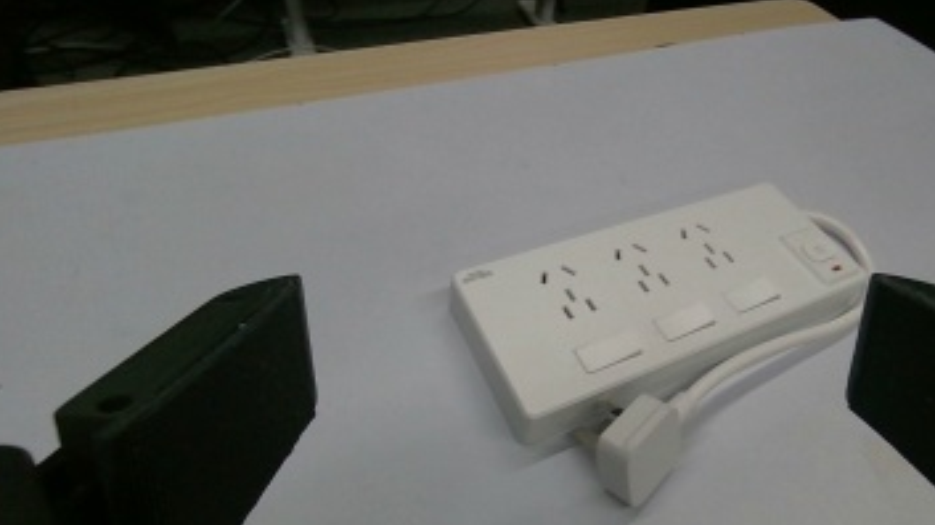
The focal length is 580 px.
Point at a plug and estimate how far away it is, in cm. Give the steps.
Location: (642, 438)
Edges: (604, 485), (677, 412)
Apparent size = √((677 − 604)² + (485 − 412)²) = 103 px
True size ≈ 4.2 cm
Depth = focal length × true size / apparent size = 580 × 4.2 / 103 = 23.7 cm
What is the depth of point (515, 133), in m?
0.397
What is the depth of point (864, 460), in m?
0.269
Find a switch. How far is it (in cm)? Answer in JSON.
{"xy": [684, 322], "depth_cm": 27.5}
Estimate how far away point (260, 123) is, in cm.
37.3
